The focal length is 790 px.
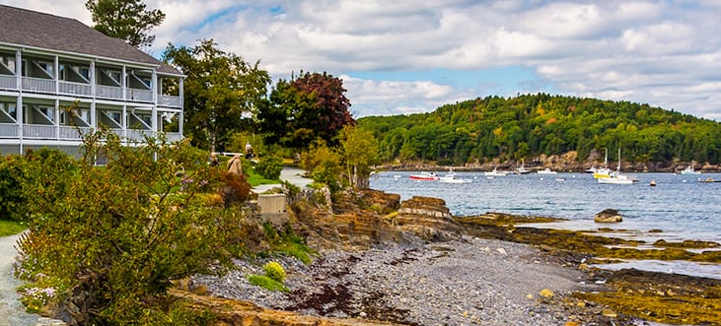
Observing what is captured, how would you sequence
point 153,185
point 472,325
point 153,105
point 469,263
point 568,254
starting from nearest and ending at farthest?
point 153,185 < point 472,325 < point 469,263 < point 568,254 < point 153,105

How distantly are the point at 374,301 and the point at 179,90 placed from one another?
4196 centimetres

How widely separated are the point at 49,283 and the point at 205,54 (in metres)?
55.9

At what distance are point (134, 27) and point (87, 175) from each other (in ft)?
209

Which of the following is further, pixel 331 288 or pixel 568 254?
pixel 568 254

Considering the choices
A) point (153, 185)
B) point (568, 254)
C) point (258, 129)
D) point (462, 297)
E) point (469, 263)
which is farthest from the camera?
point (258, 129)

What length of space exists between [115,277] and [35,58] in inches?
1616

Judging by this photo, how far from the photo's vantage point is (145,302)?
10.7m

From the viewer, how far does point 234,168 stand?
3277 centimetres

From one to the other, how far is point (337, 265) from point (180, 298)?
17571 mm

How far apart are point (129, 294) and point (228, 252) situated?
9.53ft

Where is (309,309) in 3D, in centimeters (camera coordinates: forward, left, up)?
(2120, 142, -398)

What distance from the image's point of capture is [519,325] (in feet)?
74.3

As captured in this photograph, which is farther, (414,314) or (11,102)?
(11,102)

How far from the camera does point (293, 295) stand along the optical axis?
2242 centimetres

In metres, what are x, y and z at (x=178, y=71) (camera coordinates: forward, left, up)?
(56.92, 13.47, 6.76)

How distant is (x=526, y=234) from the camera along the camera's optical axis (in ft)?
170

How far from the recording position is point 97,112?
168ft

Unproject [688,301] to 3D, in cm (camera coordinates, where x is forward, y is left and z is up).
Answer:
(2951, -1161, -499)

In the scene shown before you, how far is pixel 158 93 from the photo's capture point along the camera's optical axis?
54973 mm

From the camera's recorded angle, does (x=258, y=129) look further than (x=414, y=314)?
Yes

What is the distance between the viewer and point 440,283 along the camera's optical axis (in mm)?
28576

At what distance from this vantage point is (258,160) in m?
57.9
